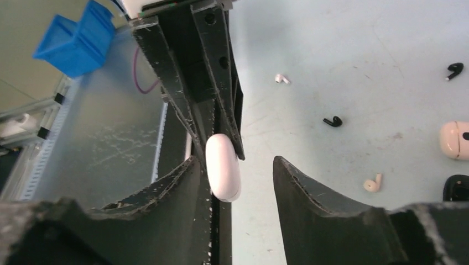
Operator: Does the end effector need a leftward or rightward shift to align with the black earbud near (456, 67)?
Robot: I'm going with right.
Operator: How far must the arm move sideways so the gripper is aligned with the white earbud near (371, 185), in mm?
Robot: Approximately 185 mm to the right.
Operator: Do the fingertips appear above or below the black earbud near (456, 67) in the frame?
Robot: In the frame, the fingertips are below the black earbud near (456, 67).
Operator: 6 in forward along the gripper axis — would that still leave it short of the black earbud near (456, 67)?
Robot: yep
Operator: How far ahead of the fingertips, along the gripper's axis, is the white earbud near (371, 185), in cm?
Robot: Roughly 6.8 cm.
